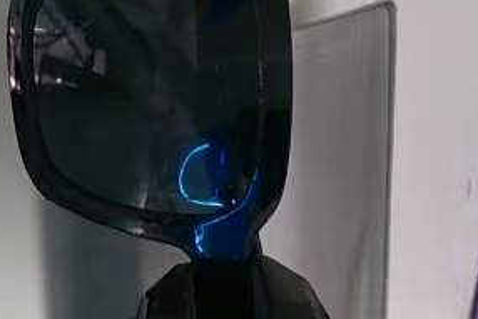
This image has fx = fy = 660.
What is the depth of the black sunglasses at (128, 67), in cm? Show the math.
Real span ≈ 5.2 cm
Opposite edges: (9, 73), (291, 60)
Apparent span = √((291 - 9)² + (73 - 60)²) = 282 px
Depth = focal length × real span / apparent span = 660 × 5.2 / 282 = 12.2 cm
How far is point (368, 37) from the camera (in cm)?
17.8
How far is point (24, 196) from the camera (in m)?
0.19
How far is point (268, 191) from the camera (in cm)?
11.7
